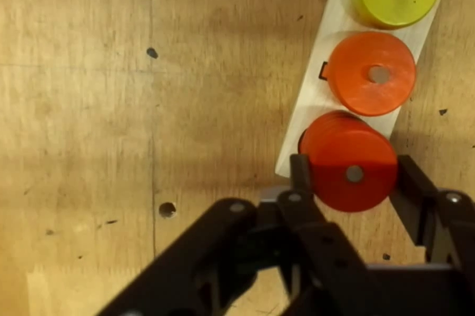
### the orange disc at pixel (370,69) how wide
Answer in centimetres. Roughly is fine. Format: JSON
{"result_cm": 4}

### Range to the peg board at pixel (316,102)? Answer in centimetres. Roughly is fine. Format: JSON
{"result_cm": 20}

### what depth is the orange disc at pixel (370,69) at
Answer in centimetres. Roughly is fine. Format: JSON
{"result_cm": 16}

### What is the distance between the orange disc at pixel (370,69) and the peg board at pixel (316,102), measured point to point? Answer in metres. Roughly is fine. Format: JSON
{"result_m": 0.04}

